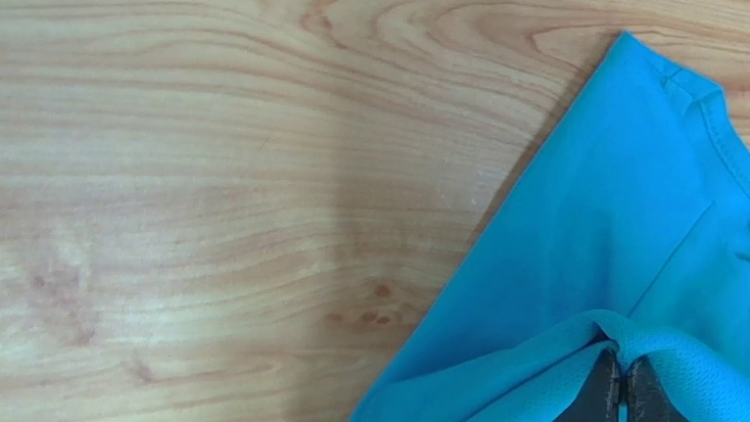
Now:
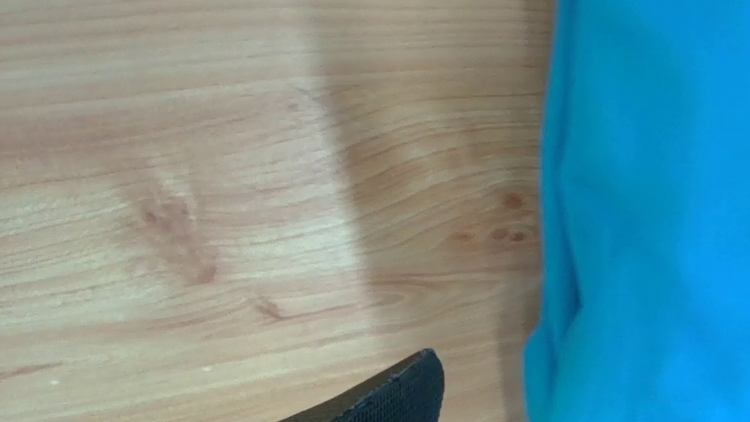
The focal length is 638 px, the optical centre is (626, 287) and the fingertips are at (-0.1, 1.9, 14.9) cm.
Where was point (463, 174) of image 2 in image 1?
[344, 266]
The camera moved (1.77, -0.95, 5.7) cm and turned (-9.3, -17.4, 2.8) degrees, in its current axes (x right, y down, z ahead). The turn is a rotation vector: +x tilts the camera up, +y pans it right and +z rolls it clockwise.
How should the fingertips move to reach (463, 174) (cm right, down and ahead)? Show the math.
Match in image 1: (344, 266)
Lens distortion: small
Without the rotation = (344, 266) rotated by (9.3, 17.4, -2.8) degrees = (548, 175)
Disparity in x = 548 - 463 = 85 px
Pixels from centre = 548 - 626 = -78 px
Depth = (focal length * move right - pixels from centre * move ahead) / disparity = (638 * 1.77 - (-78) * 5.7) / 85 = (1129.26 - (-444.6)) / 85 = 1573.86 / 85 = 18.5 cm
Right of the camera = (x - centre x) * depth / focal length = (463 - 626) * 18.5 / 638 = -4.7 cm
Down from the camera = (y - centre y) * depth / focal length = (174 - 287) * 18.5 / 638 = -3.3 cm
From the fingertips = (right, down, depth) - fingertips = (-4.7, -3.3, 18.5) - (-0.1, 1.9, 14.9) = (-4.6, -5.2, 3.6) cm
Between the fingers? no
